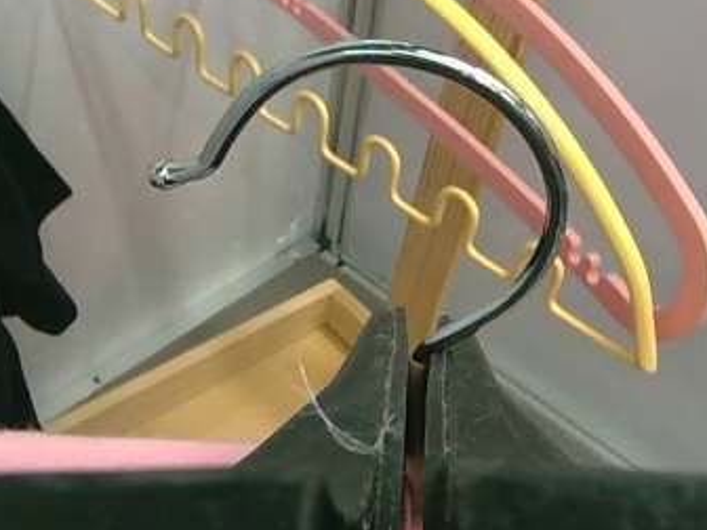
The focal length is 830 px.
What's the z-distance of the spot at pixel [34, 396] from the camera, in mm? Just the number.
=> 749
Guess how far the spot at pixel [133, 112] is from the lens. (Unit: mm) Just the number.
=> 652
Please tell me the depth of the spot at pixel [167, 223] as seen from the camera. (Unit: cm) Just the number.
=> 76.2
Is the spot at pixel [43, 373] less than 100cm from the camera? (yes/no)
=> Yes
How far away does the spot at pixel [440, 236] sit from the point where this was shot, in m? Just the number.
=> 0.611
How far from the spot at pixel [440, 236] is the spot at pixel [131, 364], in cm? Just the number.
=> 35.6
